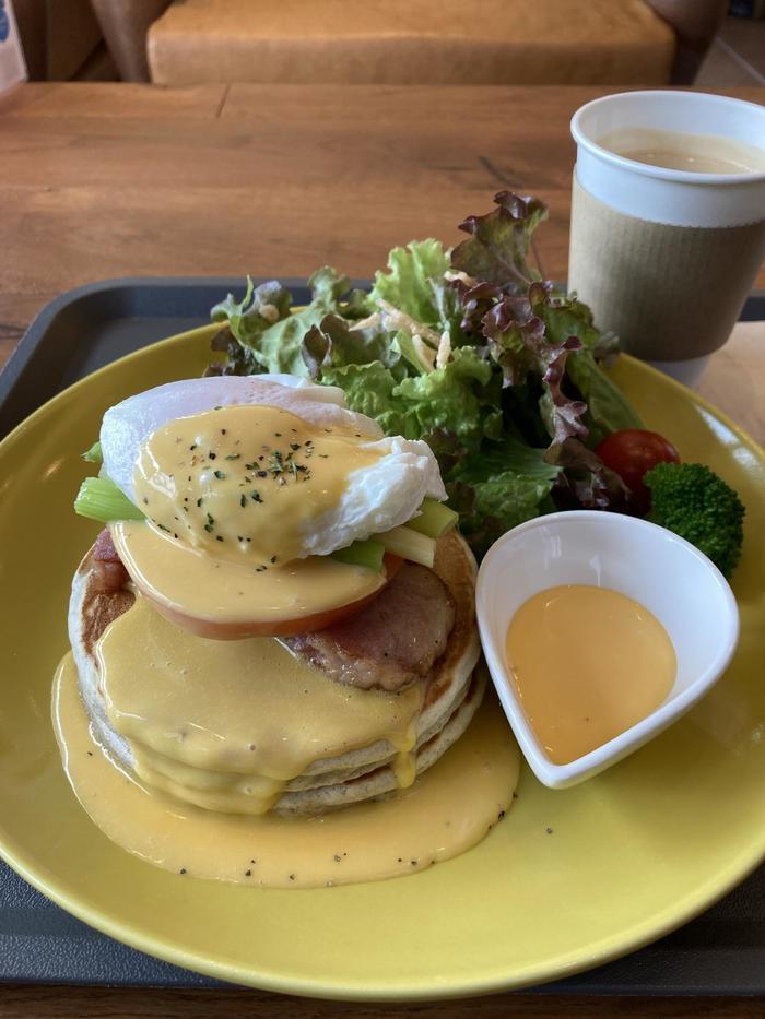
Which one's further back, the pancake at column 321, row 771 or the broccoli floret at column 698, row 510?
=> broccoli floret
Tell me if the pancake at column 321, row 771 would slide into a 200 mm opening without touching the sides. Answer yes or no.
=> yes
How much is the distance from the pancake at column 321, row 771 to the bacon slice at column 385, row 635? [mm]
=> 39
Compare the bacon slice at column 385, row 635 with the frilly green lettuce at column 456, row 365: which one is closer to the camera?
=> bacon slice
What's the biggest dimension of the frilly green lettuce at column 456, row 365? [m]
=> 0.136
